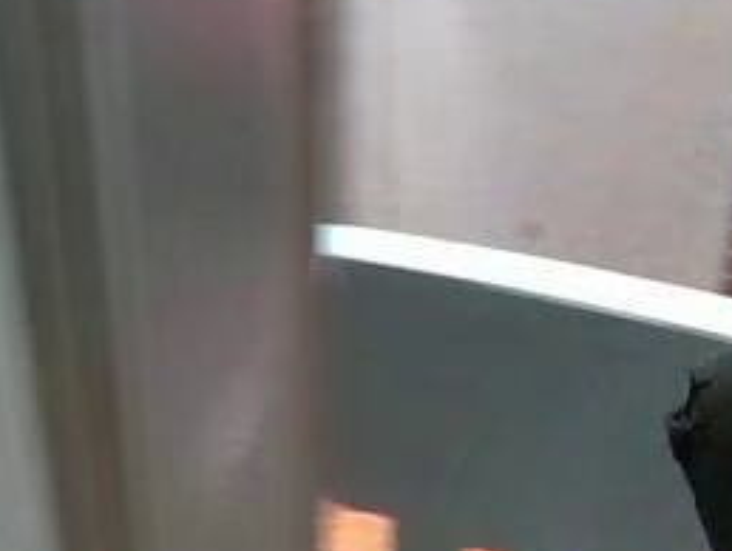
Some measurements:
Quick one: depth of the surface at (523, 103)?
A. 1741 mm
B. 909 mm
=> B
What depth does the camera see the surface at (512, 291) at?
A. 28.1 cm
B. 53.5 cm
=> B
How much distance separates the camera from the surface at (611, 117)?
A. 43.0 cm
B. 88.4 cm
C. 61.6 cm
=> B
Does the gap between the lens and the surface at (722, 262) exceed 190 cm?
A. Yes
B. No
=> B
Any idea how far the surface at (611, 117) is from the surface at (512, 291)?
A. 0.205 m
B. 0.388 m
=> B
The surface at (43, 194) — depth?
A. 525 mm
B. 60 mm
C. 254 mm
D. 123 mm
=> D
